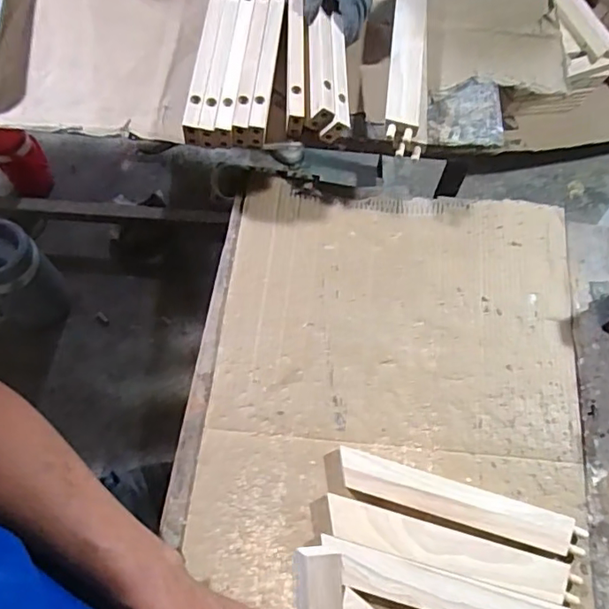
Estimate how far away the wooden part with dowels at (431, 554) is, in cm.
62.6
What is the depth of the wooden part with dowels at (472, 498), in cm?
63.7
